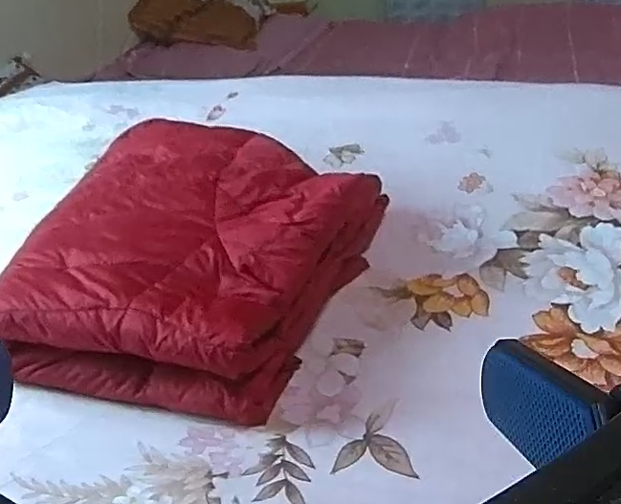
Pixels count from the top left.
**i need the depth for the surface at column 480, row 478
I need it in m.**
0.35 metres

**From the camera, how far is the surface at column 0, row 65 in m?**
1.35 metres

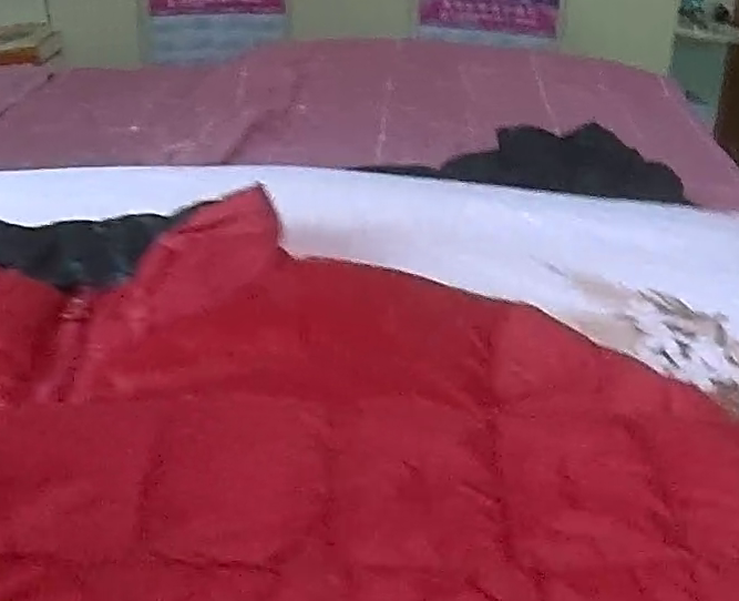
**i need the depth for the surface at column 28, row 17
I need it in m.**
2.09 metres

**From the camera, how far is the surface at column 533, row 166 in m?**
1.00 metres

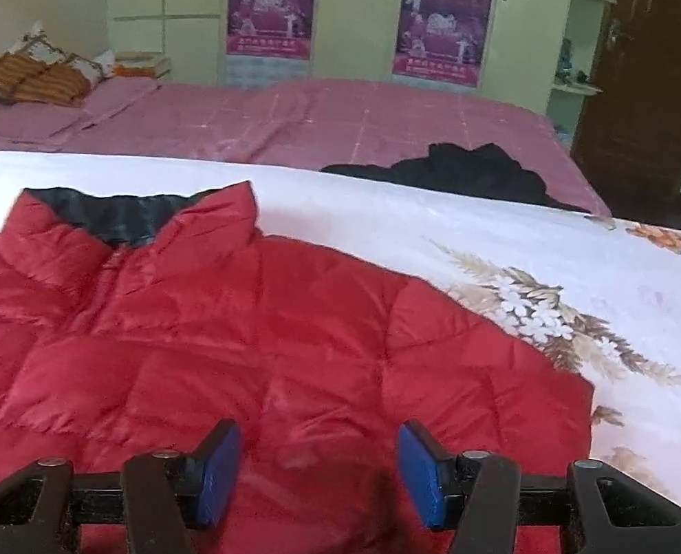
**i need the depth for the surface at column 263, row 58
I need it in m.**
2.03 metres

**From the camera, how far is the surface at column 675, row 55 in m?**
2.11 metres

